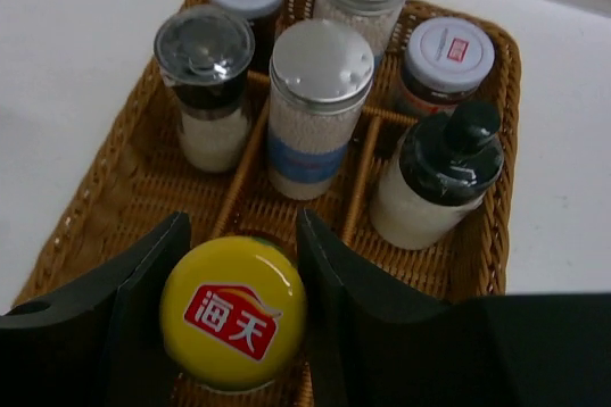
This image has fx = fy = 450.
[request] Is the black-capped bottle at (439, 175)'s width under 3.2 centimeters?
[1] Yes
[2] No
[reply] [2]
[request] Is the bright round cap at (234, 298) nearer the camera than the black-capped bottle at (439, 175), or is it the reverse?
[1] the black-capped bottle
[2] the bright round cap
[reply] [2]
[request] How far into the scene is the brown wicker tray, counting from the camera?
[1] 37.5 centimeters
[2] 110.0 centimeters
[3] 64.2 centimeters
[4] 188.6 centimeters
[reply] [1]
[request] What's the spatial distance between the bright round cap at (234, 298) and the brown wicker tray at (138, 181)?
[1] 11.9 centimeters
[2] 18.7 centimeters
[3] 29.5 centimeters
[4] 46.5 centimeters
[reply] [3]
